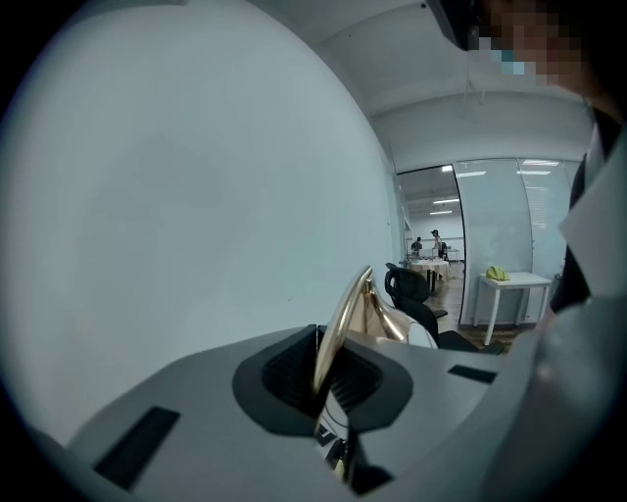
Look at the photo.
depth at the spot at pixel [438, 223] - 4.171 m
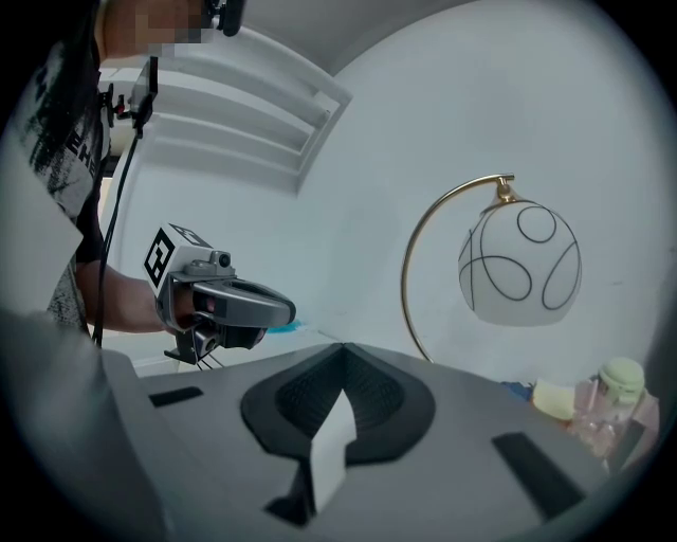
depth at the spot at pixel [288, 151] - 0.929 m
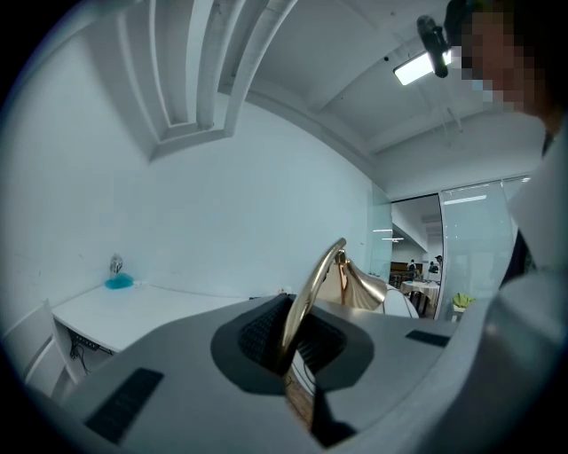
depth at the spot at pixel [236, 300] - 0.832 m
